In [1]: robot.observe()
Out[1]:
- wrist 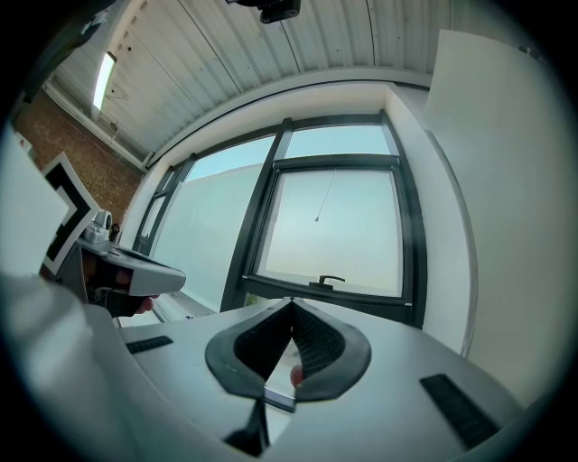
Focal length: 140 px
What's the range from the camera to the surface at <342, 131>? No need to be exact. approx. 102 cm
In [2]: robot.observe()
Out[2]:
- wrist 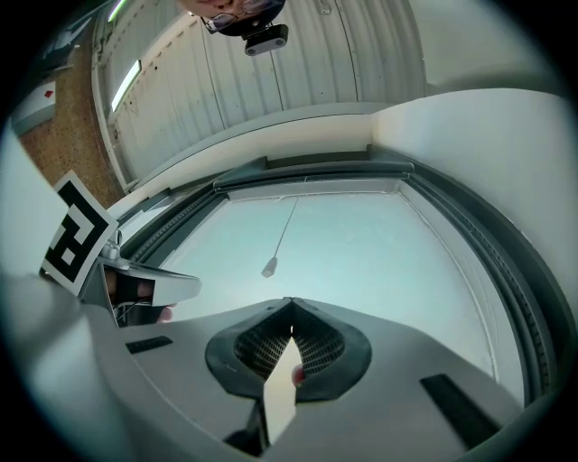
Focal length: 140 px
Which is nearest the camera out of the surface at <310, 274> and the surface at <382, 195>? the surface at <310, 274>
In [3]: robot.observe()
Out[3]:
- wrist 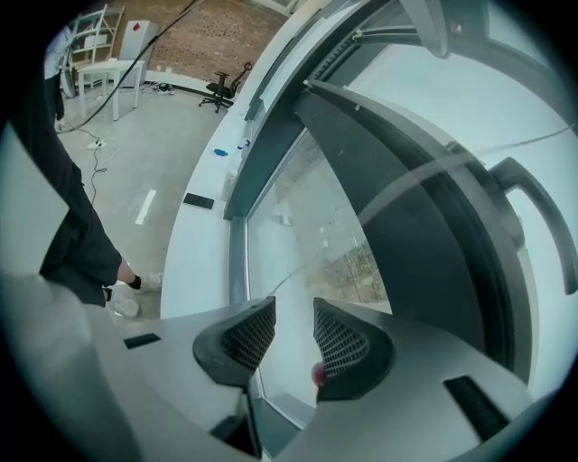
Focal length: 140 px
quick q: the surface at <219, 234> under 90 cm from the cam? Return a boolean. true
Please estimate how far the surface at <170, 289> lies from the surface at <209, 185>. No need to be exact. approx. 61 cm
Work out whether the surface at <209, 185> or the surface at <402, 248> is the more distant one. the surface at <209, 185>
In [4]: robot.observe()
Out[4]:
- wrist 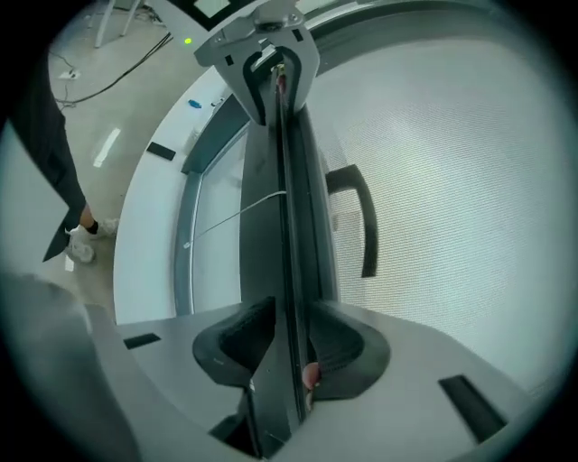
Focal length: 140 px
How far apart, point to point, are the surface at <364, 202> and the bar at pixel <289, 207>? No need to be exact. approx. 9 cm
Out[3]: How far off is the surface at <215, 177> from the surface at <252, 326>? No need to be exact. approx. 95 cm
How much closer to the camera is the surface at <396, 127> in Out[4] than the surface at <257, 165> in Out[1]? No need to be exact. 100 cm
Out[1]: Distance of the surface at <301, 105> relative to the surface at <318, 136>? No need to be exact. approx. 37 cm
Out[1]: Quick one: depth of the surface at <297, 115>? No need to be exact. approx. 111 cm
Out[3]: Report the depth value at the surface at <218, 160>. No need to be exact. approx. 87 cm
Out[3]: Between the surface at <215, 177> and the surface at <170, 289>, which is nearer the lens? the surface at <170, 289>
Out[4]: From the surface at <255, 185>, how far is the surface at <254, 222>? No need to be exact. approx. 5 cm
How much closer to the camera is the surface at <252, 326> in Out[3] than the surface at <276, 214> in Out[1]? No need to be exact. 81 cm
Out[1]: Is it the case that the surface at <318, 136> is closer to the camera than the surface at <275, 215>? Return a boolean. false
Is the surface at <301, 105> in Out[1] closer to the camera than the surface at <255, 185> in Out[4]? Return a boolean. false
